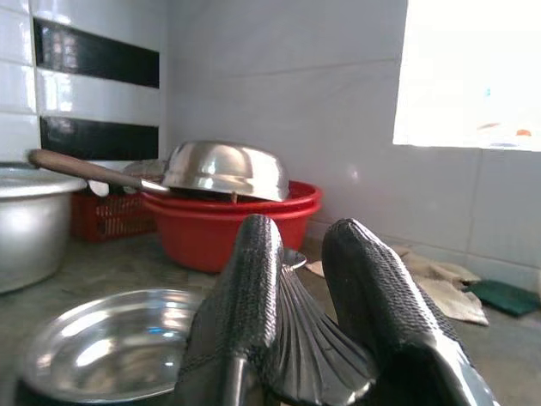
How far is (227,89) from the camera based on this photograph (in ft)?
2.67

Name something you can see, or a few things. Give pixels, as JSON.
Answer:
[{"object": "basin", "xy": [228, 224]}]

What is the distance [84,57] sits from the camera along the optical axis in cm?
77.0

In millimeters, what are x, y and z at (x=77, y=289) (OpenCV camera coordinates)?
(-231, 104, 419)

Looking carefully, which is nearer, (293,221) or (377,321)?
(377,321)

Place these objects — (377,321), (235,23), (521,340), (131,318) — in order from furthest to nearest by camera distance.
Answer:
(235,23)
(521,340)
(131,318)
(377,321)

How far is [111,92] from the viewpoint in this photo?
82.3 centimetres

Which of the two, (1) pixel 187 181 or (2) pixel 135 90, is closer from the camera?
(1) pixel 187 181

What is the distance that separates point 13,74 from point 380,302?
2.798 feet

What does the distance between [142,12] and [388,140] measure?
0.68m

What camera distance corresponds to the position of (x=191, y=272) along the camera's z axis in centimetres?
49.3

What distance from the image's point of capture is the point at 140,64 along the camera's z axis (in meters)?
0.87

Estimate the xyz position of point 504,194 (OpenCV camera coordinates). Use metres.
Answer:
(0.332, -0.012, 0.492)

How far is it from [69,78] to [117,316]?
0.66m

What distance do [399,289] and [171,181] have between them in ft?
1.47

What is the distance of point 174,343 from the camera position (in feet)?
0.97

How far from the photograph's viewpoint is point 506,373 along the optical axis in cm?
30.5

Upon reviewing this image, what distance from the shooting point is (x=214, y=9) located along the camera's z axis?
0.82 meters
